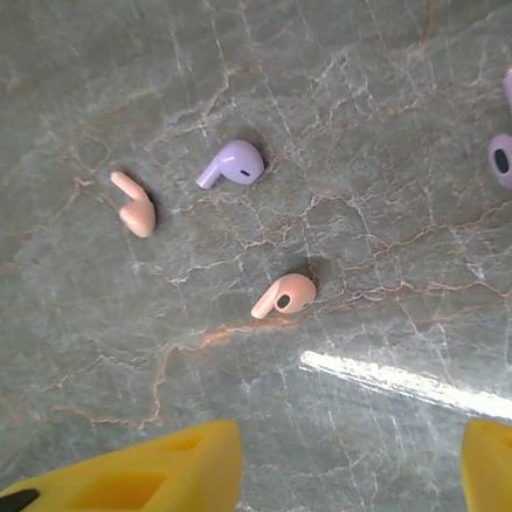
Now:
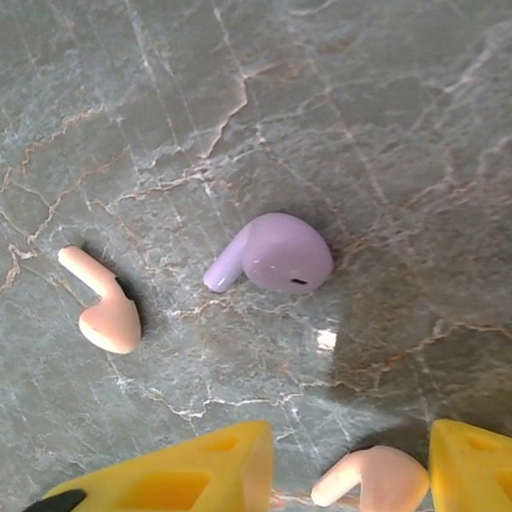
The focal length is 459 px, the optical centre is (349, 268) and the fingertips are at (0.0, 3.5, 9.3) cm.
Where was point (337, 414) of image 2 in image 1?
[263, 262]
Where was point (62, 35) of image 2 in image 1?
[134, 50]
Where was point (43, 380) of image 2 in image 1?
[80, 275]
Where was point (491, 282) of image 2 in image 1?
[335, 172]
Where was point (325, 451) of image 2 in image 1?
[256, 289]
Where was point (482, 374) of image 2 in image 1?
[333, 224]
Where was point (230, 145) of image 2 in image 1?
[218, 108]
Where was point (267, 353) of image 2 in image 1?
[227, 229]
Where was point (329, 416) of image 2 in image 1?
[258, 265]
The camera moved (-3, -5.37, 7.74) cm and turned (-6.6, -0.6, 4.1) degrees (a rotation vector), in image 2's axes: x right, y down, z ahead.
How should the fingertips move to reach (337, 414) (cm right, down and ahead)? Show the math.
Same point in image 1: (263, 262)
Lens distortion: small
Corrected for the turn = (263, 262) rotated by (6.6, 0.6, -4.1) degrees = (265, 215)
Disparity in y = 215 − 414 = -199 px
Pixels from centre = 215 − 268 = -53 px
Depth = (focal length × move down − pixels from centre × move ahead) ÷ disparity = (459 × (-5.37) − (-53) × 7.74) ÷ (-199) = (-2464.83 − (-410.22)) ÷ (-199) = -2054.61 ÷ (-199) = 10.3 cm
Right of the camera = (x − centre x) × depth ÷ focal length = (337 − 349) × 10.3 ÷ 459 = -0.3 cm
Down from the camera = (y − centre y) × depth ÷ focal length = (414 − 268) × 10.3 ÷ 459 = 3.3 cm
From the fingertips = (right, down, depth) − fingertips = (-0.3, 3.3, 10.3) − (0.0, 3.5, 9.3) = (-0.3, -0.2, 1.0) cm
Would the fingertips close on that exact spot? maybe
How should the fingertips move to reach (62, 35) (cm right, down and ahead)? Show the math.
Same point in image 1: (134, 50)
Lens distortion: small
Corrected for the turn = (134, 50) rotated by (6.6, 0.6, -4.1) degrees = (109, 0)
Disparity in x = 109 − 62 = 47 px
Pixels from centre = 109 − 349 = -240 px
Depth = (focal length × move right − pixels from centre × move ahead) ÷ disparity = (459 × (-3) − (-240) × 7.74) ÷ 47 = (-1377 − (-1857.6)) ÷ 47 = 480.6 ÷ 47 = 10.2 cm
Right of the camera ≈ -6.5 cm
Down from the camera ≈ -5.3 cm
From the fingertips = (right, down, depth) − fingertips = (-6.5, -5.3, 10.2) − (0.0, 3.5, 9.3) = (-6.5, -8.8, 0.9) cm
Would the fingertips close on that exact spot? no
